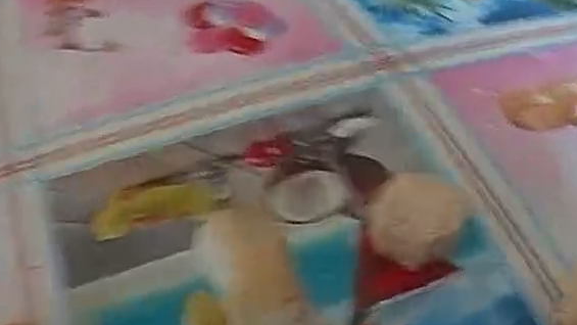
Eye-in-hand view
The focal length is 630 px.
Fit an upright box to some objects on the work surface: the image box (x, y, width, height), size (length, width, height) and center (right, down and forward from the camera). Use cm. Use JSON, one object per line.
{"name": "beige mushroom", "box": [367, 172, 104, 97], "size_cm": [2.5, 2.2, 1.8], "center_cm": [3.7, 1.8, 17.7]}

